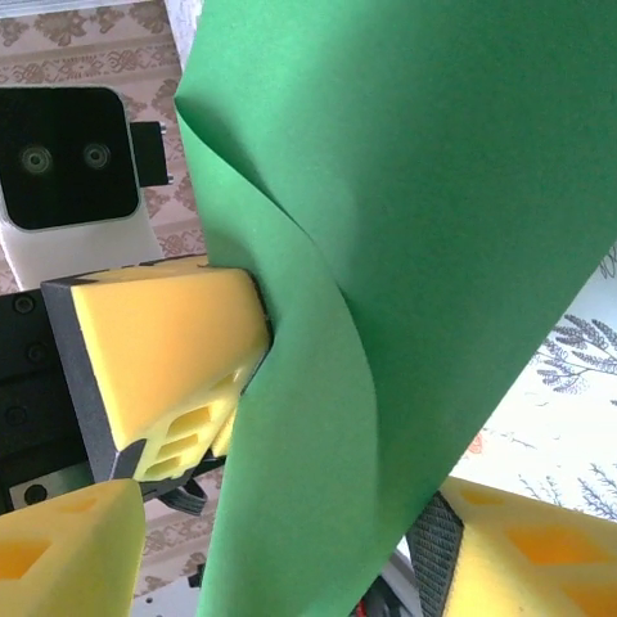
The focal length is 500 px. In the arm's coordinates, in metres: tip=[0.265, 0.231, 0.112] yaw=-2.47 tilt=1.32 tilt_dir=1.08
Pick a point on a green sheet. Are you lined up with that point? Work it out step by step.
Green sheet: at (420, 170)
Spot straight below the gripper: (278, 499)
Offset right in the image ≈ -0.016 m (measured parallel to the ground, though from here the point appears right of the landing spot)
Offset up in the image ≈ 0.056 m
Image right, in the arm's axes = (cos(yaw), sin(yaw)) = (cos(-2.47), sin(-2.47)) = (-0.783, -0.622)
Image up, in the arm's axes = (-sin(yaw), cos(yaw)) = (0.622, -0.783)
Move = offset right × image right + offset up × image up = -0.016 × (-0.783, -0.622) + 0.056 × (0.622, -0.783) = (0.047, -0.034) m
New position = tip + move = (0.265, 0.231) + (0.047, -0.034) = (0.312, 0.197) m
Distance to move = √(0.047² + (-0.034)²) = 0.058 m
Lined up (within 0.02 m)? 0.058 ≥ 0.02, so no
